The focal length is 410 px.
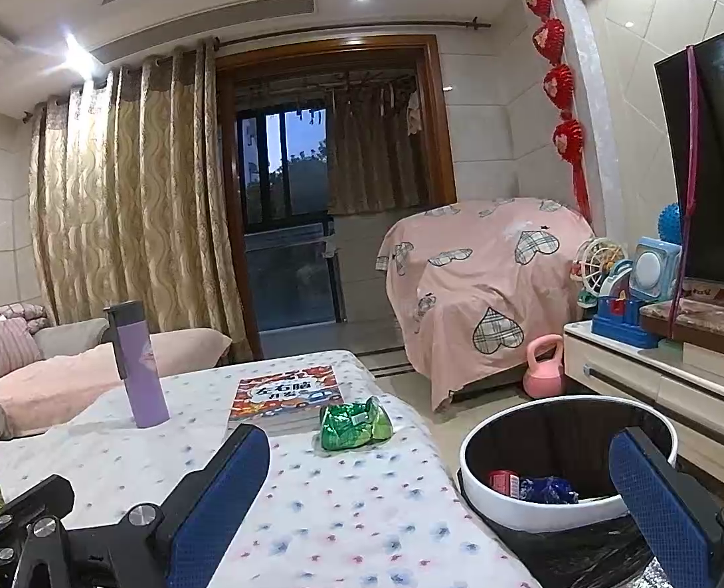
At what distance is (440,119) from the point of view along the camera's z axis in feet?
8.04

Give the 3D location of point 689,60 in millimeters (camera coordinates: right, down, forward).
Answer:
(853, -672, 710)

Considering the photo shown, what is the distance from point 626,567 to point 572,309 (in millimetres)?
1460

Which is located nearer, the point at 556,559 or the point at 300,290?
the point at 556,559

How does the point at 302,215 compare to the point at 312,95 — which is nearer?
the point at 312,95

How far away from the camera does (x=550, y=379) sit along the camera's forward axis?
1.49 meters

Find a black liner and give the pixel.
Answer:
[572,557]

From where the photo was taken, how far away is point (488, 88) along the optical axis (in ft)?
7.99

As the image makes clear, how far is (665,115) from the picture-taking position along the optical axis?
2.926ft

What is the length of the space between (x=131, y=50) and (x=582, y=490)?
9.921ft

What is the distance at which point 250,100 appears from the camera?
3.31m

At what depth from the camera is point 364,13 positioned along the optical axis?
2.22 m

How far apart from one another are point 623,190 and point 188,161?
240.2 centimetres

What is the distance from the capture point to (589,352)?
1.26m

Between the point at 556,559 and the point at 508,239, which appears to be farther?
the point at 508,239

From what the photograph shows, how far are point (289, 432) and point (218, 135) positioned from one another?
93.69 inches

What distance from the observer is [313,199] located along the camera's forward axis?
3.94 m

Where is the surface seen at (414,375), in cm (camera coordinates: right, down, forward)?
(27.3, 43.4, 213.9)
